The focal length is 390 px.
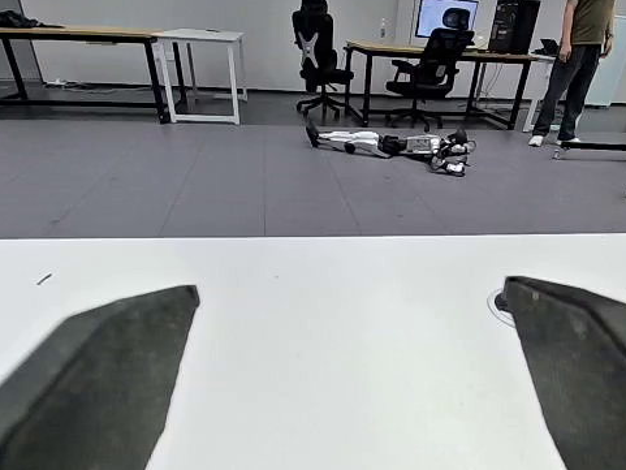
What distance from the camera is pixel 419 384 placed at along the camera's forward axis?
279 millimetres

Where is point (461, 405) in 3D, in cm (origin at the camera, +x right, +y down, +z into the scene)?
(10.4, 12.0, 26.3)

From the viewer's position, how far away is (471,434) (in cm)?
24.2

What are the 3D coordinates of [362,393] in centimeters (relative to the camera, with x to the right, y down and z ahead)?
(3.5, 11.2, 26.7)

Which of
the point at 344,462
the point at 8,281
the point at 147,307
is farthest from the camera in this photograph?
the point at 8,281

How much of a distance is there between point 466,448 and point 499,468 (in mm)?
20

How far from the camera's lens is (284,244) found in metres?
0.44

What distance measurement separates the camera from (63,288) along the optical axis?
0.36m

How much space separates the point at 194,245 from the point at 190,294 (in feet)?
1.14

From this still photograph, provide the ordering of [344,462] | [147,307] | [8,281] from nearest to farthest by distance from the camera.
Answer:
[147,307]
[344,462]
[8,281]

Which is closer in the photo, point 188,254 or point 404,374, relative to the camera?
point 404,374

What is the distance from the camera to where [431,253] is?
44.1 cm

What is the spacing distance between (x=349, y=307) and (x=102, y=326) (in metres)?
0.30

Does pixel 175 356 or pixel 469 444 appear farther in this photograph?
pixel 469 444

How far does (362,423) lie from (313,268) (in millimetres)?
182

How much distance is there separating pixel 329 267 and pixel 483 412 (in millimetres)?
198

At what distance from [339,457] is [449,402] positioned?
0.303 ft

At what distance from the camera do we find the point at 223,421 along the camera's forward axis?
0.793 feet

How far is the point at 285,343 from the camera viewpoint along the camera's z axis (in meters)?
0.31

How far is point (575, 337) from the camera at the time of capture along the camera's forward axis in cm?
6.7

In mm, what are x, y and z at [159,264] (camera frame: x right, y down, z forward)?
(-153, 31, 396)

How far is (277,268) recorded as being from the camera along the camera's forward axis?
398 mm
